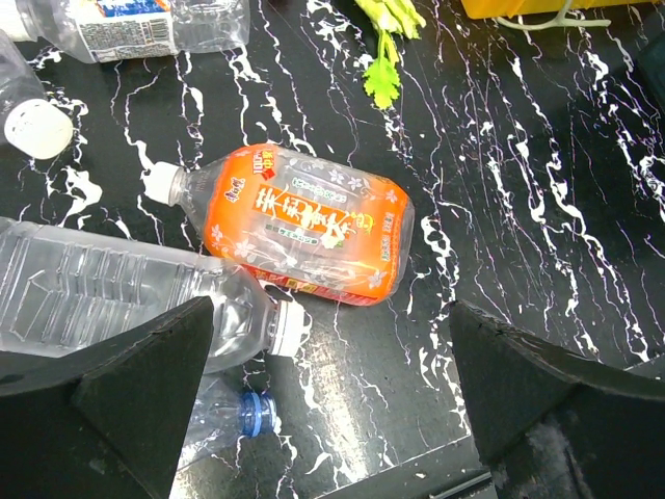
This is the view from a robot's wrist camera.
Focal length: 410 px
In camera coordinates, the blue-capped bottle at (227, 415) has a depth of 28.3 centimetres.
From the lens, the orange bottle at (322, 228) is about 29.3 centimetres away.
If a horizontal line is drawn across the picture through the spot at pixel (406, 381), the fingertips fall above it.
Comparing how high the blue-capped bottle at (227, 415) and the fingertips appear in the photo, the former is lower.
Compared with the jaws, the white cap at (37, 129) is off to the left.
